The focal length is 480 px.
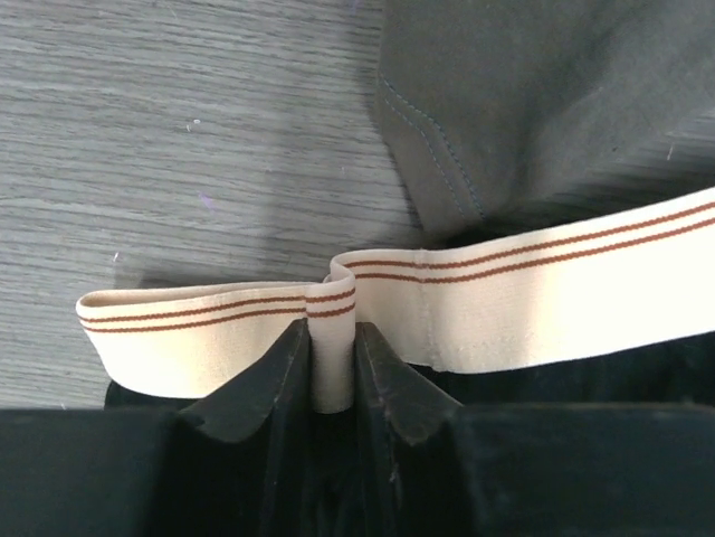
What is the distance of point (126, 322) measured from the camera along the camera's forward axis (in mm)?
138

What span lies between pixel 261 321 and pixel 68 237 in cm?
6.8

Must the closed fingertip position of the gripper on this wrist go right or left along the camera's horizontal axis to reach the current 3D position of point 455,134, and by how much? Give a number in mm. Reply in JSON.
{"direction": "right", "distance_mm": 37}

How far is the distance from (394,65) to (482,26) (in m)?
0.027

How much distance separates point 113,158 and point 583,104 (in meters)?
0.140

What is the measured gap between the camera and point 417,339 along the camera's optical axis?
5.80 inches

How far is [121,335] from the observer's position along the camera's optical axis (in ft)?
0.456

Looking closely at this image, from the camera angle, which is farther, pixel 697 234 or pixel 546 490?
pixel 697 234

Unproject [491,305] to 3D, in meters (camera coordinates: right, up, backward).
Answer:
(0.039, -0.011, -0.141)

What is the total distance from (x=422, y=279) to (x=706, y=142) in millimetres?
95

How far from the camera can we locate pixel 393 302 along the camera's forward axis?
14.4 cm

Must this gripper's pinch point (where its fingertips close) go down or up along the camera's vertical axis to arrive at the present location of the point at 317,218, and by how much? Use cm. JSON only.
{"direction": "up", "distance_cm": 3.5}

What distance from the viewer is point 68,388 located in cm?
15.7

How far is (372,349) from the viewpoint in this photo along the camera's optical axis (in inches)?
4.47

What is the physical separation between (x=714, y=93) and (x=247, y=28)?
0.453ft

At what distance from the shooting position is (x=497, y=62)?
0.460ft

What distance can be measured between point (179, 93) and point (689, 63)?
0.485 ft

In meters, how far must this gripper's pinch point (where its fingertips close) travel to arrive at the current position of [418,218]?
0.044

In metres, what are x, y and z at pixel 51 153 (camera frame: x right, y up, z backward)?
(-0.094, 0.035, -0.145)

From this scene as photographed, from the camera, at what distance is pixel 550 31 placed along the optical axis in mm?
139

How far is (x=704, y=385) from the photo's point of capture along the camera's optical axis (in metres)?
0.153

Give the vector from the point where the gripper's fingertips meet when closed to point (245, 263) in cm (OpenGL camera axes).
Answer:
(-2.7, 2.1, -0.2)

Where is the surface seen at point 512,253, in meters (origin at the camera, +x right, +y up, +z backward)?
(0.043, 0.004, -0.137)

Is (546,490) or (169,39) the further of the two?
(169,39)
